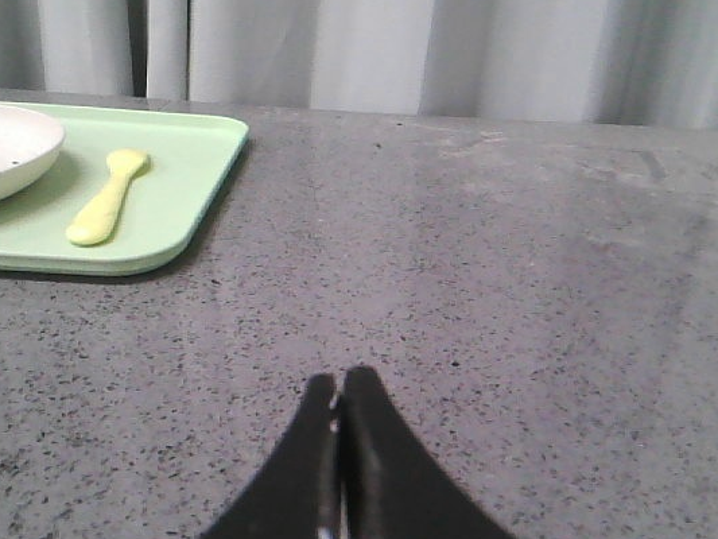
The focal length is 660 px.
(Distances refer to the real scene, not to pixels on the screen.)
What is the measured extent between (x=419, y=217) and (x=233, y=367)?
18.9 centimetres

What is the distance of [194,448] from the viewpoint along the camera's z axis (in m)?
0.225

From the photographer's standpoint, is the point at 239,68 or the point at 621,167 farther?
the point at 239,68

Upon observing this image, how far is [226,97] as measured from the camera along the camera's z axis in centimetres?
64.2

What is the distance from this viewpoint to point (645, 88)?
0.656 metres

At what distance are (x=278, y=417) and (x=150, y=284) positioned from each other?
0.115 m

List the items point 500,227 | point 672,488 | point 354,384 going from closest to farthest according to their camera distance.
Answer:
1. point 354,384
2. point 672,488
3. point 500,227

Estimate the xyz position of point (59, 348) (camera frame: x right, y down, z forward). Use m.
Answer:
(-0.122, 0.032, 0.270)

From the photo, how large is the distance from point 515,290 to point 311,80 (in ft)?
1.246

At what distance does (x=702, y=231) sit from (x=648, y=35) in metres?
0.295

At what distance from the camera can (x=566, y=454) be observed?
0.772ft

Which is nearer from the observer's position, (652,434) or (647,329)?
(652,434)

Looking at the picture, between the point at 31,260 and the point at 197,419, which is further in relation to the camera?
the point at 31,260

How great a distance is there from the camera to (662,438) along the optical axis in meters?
0.247

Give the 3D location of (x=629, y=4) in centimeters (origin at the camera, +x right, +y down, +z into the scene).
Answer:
(24.6, -24.1, 60.6)

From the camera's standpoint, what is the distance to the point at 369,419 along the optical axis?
0.094 m

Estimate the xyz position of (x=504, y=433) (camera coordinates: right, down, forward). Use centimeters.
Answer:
(5.2, 5.8, 24.3)

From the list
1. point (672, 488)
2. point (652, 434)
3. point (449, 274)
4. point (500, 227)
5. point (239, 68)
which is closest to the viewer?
point (672, 488)

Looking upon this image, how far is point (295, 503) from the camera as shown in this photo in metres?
0.075

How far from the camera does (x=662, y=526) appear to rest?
211mm

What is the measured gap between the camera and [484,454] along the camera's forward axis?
232 mm

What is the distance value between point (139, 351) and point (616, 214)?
31.5 centimetres

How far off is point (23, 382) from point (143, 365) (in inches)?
1.69
